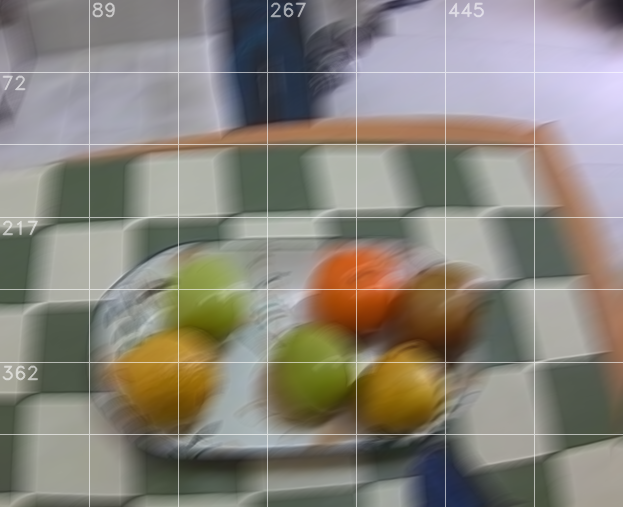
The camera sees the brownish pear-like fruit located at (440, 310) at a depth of 37.3 cm.
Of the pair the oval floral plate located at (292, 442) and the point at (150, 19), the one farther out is the point at (150, 19).
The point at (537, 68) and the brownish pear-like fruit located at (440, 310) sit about 187.6 cm from each other.
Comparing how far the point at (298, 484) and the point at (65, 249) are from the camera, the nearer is the point at (298, 484).
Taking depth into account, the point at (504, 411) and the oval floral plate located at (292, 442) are 17.6 cm apart.
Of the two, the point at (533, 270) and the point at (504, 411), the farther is the point at (533, 270).
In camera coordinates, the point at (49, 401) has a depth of 36.5 cm.
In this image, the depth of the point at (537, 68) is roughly 191.3 cm.
